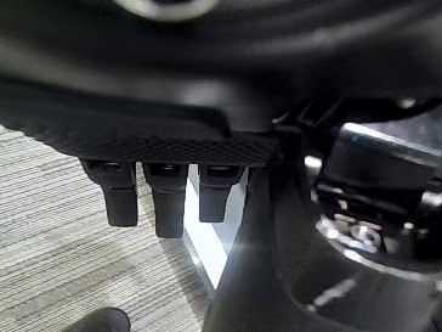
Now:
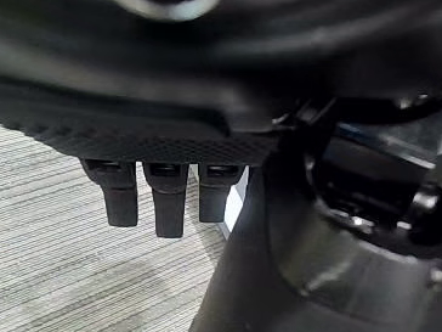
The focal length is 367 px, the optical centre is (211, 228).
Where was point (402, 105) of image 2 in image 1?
on the gripper
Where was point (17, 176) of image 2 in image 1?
out of view
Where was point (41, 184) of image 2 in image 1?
out of view
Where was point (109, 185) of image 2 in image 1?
on the gripper
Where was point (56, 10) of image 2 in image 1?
on the gripper
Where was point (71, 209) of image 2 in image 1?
out of view
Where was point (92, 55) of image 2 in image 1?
on the gripper
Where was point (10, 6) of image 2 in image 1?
on the gripper
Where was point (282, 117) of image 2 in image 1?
on the gripper
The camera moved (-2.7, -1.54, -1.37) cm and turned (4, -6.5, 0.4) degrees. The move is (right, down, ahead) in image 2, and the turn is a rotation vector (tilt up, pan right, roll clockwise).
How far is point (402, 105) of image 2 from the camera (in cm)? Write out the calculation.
In image 1: it moves with the camera, so can't triangulate
Depth ≈ 6.5 cm
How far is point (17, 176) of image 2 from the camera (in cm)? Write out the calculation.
In image 1: out of view, so can't triangulate
Depth ≈ 55.8 cm
